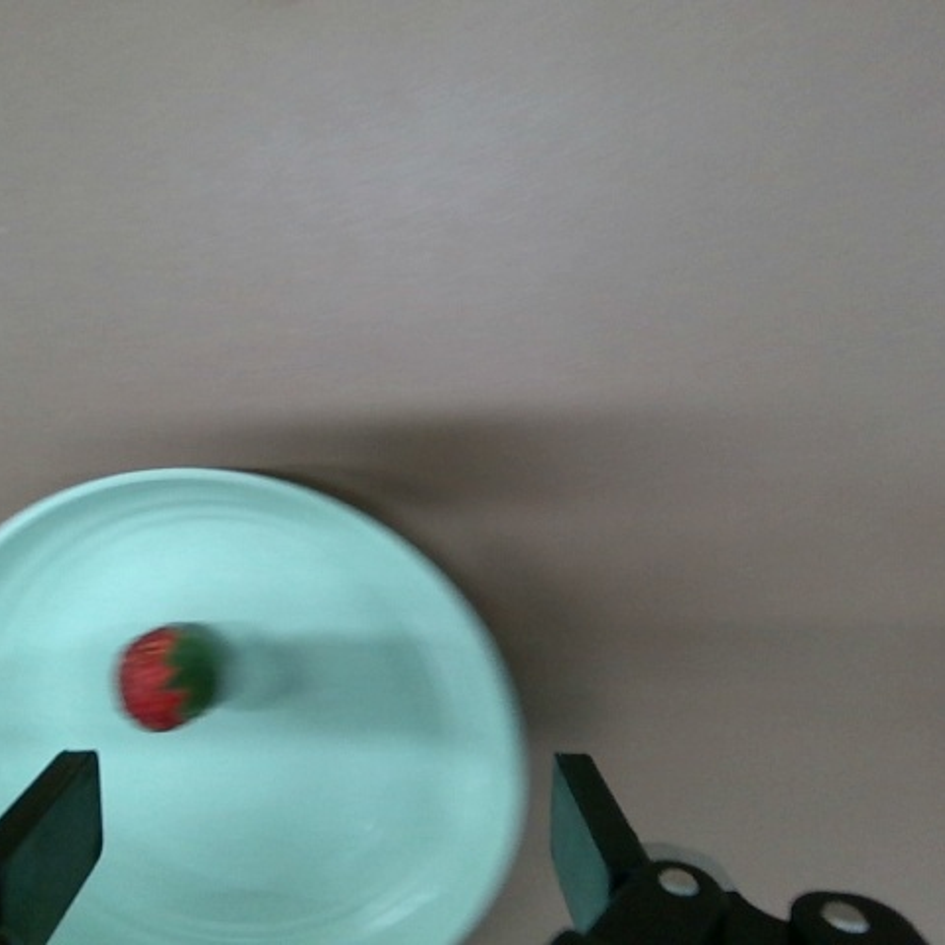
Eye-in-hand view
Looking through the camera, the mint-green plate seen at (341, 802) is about 10.3 in away.
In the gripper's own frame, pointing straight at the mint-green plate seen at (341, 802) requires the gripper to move down.
